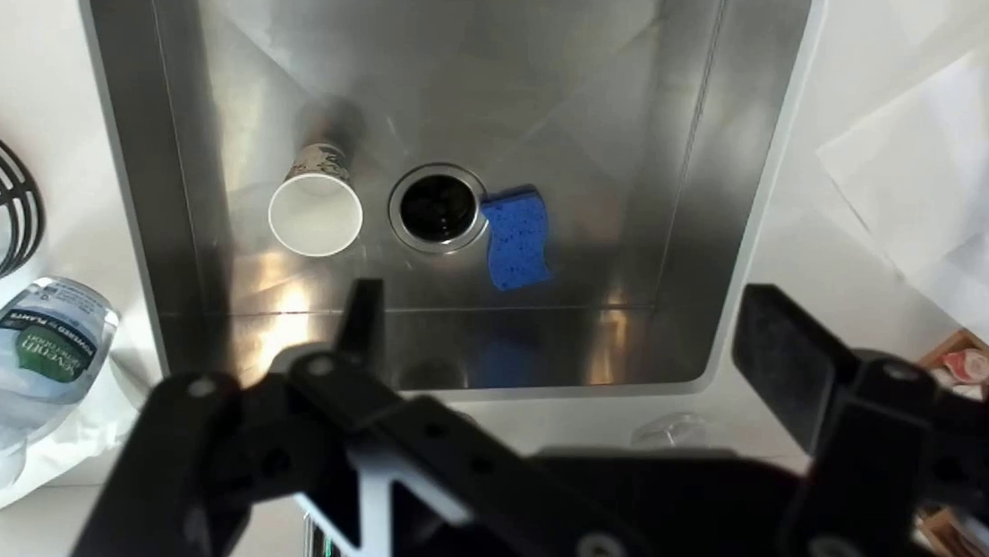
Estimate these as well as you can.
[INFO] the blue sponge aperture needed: 6.5 cm
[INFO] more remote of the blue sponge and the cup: the blue sponge
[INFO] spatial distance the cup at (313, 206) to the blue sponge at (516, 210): 23.8 cm
